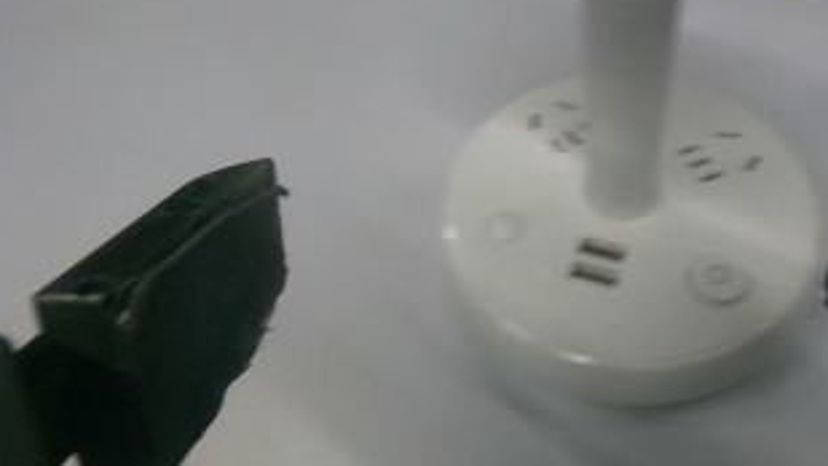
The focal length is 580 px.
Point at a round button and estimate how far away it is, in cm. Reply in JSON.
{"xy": [719, 279], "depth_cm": 15.9}
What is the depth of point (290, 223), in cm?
23.1
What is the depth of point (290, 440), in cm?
17.5
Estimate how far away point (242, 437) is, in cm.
17.7
